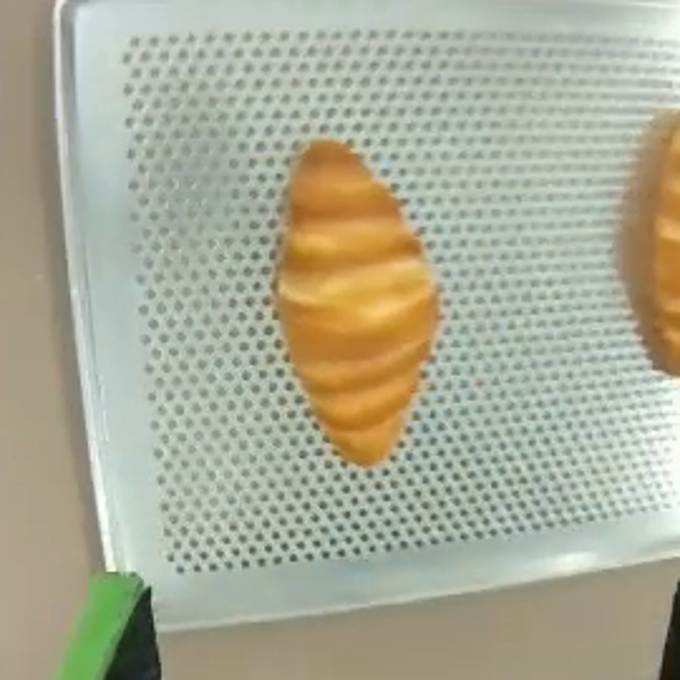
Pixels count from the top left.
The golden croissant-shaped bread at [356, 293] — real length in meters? 0.137 m
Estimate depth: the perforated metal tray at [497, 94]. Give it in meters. 0.412 m
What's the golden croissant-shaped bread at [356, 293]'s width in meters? 0.067 m
